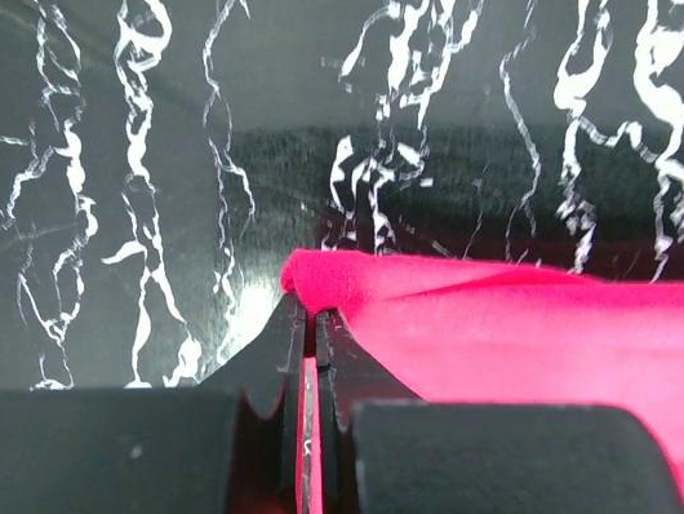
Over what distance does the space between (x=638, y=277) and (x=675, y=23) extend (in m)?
0.126

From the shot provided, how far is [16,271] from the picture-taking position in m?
0.255

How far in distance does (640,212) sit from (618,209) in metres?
0.011

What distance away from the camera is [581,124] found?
0.830ft

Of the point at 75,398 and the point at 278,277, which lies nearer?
the point at 75,398

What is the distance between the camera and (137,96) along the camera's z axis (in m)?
0.246

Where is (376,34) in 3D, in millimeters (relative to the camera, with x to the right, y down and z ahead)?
(17, -110, 245)

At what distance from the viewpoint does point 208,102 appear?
0.247 meters

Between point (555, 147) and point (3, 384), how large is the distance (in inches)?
12.39

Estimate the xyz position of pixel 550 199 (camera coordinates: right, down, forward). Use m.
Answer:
(0.105, -0.029, 0.257)

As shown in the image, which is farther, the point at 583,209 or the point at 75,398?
the point at 583,209

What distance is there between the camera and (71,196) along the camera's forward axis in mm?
251

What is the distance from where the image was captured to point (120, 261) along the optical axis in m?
0.256

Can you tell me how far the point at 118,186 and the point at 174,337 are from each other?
8.4cm

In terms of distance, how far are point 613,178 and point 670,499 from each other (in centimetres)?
25.9

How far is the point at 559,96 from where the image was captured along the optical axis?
25.1 centimetres

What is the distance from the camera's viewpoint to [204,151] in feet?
0.821

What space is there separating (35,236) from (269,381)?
229 millimetres

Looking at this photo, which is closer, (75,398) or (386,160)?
(75,398)

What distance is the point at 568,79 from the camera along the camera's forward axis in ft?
0.821

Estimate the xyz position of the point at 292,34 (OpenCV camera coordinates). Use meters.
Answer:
(-0.025, -0.110, 0.244)
